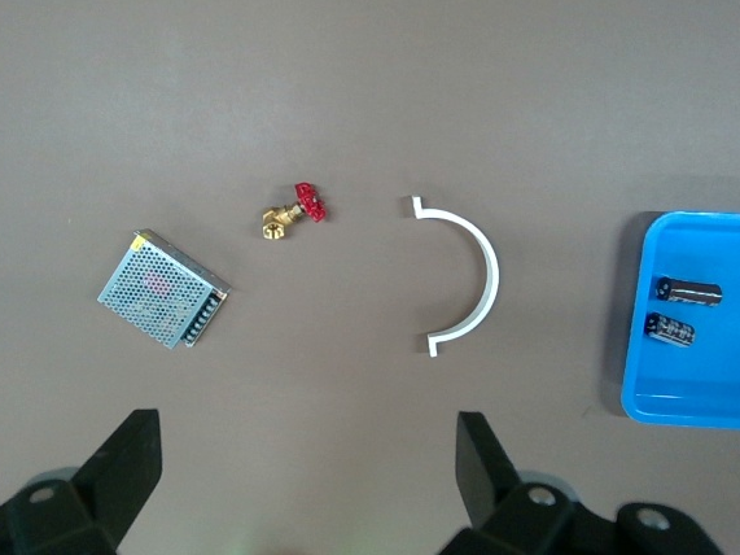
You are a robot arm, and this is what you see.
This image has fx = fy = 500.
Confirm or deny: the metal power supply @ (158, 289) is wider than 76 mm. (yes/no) Yes.
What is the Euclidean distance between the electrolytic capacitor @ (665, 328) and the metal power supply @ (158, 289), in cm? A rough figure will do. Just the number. 61
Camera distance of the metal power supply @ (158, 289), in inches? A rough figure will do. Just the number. 24
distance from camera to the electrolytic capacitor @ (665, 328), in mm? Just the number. 596
